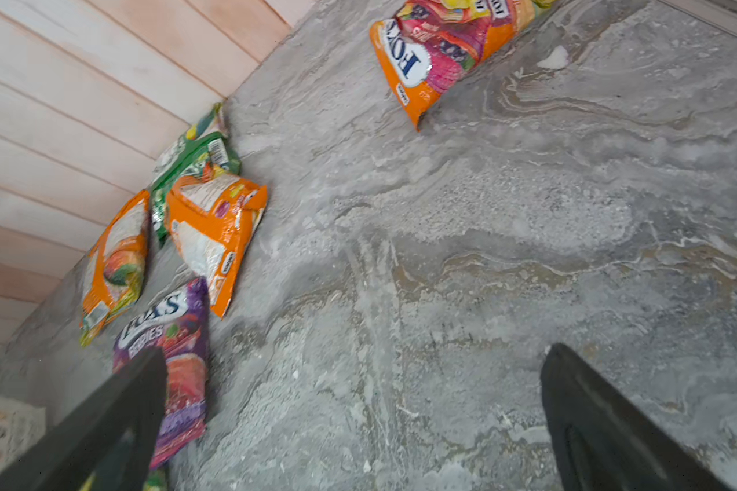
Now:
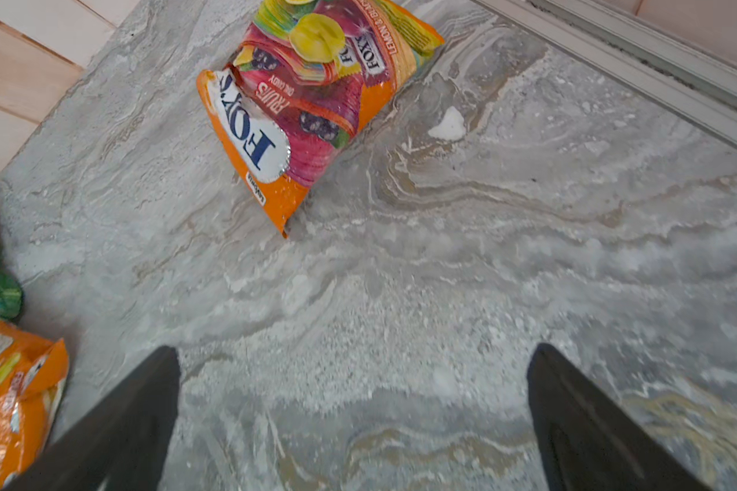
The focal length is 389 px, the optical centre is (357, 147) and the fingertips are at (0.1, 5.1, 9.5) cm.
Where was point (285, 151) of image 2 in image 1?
[427, 65]
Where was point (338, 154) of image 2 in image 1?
[464, 76]
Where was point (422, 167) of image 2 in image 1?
[527, 88]
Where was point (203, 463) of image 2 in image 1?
[343, 265]
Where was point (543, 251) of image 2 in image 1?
[616, 145]
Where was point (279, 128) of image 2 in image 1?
[425, 50]
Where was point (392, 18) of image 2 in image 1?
out of view
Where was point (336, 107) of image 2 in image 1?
[467, 39]
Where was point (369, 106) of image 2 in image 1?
[493, 42]
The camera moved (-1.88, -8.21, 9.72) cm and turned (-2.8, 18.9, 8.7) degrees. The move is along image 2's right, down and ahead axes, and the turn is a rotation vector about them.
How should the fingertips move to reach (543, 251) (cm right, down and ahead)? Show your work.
In image 1: (616, 145)
Lens distortion: small
Without the rotation = (616, 145) rotated by (2.8, -18.9, -8.7) degrees = (456, 103)
Parallax in y = 103 − 251 = -148 px
Pixels from centre = 103 − 147 = -44 px
Depth = (focal length × move down − pixels from centre × move ahead) ÷ parallax = (389 × (-8.21) − (-44) × 9.72) ÷ (-148) = (-3193.69 − (-427.68)) ÷ (-148) = -2766.01 ÷ (-148) = 18.7 cm
Right of the camera ≈ 9.0 cm
Down from the camera ≈ 4.7 cm
Offset = (right, down, depth) − fingertips = (9.0, 4.7, 18.7) − (0.1, 5.1, 9.5) = (8.9, -0.4, 9.2) cm
Between the fingers? no
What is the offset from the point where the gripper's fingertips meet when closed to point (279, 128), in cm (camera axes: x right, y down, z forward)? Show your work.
In image 1: (425, 50)
Lens distortion: small, but non-square pixels can throw off triangulation
Depth by eye ≈ 22.9 cm
Right of the camera = (x − centre x) × depth ÷ focal length = (279 − 357) × 22.9 ÷ 389 = -4.6 cm
Down from the camera = (y − centre y) × depth ÷ focal length = (128 − 147) × 22.9 ÷ 389 = -1.1 cm
Offset = (right, down, depth) − fingertips = (-4.6, -1.1, 22.9) − (0.1, 5.1, 9.5) = (-4.7, -6.2, 13.4) cm
Between the fingers? no
